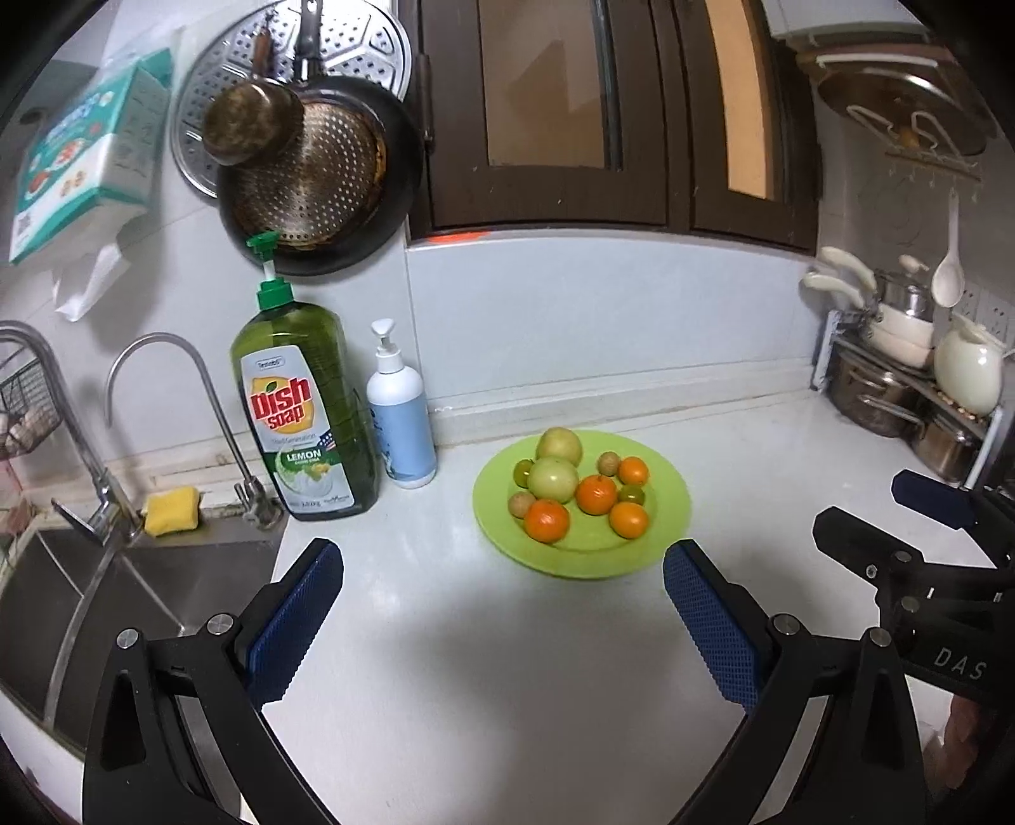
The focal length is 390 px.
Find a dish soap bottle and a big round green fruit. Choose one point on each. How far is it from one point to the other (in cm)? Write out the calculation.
Dish soap bottle: pixel (290, 362), depth ≈ 29.3 cm
Big round green fruit: pixel (551, 476), depth ≈ 37.1 cm
Gap in the image plane ≈ 24.9 cm
Depth gap = 37.1 - 29.3 = 7.8 cm
Distance = sqrt(gap in the image plane^2 + depth gap^2) = sqrt(24.9^2 + 7.8^2) = 26.1 cm
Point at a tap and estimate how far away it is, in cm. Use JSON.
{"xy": [262, 511], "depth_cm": 39.1}
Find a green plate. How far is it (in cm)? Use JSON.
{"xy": [590, 551], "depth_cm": 33.1}
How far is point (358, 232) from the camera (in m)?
0.33
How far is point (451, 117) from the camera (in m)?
0.36
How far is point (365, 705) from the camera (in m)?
0.22
